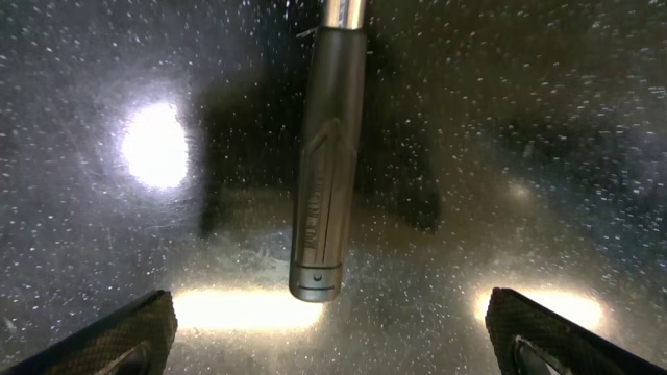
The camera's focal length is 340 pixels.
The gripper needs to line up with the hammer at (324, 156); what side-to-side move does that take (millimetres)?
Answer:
left by 2 millimetres
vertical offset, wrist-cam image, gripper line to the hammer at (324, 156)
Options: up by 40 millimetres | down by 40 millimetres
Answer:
up by 40 millimetres
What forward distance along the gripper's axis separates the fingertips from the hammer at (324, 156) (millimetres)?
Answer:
8 millimetres
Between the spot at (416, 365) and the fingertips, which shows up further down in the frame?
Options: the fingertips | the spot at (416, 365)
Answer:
the spot at (416, 365)
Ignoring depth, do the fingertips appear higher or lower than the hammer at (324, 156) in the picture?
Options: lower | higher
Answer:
lower
